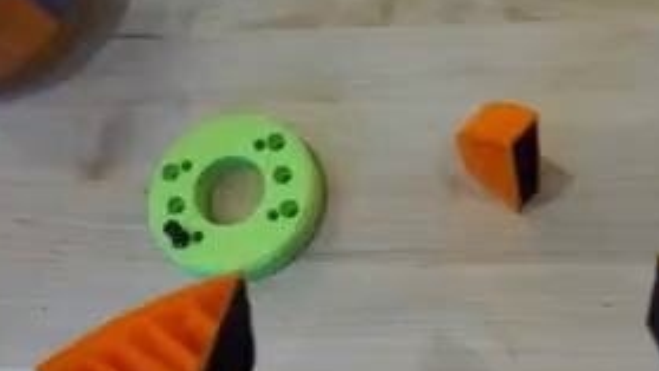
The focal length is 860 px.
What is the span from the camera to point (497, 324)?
0.418 metres

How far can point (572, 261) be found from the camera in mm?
419

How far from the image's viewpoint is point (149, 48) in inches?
20.62

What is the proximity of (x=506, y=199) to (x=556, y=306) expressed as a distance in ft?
0.192

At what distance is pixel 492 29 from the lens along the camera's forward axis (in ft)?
1.557

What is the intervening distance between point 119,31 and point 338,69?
13.8cm

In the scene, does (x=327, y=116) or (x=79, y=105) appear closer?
(x=327, y=116)

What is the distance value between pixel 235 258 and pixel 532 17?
0.679 ft

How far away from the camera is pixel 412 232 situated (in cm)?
44.5

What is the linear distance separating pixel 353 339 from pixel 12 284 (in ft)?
0.629

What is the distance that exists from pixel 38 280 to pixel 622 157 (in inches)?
12.51

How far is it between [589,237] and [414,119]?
4.48 inches

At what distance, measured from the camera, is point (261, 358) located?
0.442 metres

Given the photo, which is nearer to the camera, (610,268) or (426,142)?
(610,268)

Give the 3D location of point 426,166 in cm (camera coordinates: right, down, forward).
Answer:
(5.2, -1.0, 45.6)

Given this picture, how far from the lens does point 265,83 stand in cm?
49.7

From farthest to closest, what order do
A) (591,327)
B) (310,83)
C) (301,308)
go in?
(310,83)
(301,308)
(591,327)

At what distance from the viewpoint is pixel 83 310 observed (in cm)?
47.6

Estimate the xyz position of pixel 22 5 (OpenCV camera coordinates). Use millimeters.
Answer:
(-159, -94, 479)

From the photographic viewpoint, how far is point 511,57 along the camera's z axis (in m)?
0.465

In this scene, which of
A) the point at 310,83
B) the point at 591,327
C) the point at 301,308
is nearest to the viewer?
the point at 591,327

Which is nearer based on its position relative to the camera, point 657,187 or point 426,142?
point 657,187

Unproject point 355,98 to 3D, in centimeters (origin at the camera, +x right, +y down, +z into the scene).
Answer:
(1.5, -4.8, 48.0)
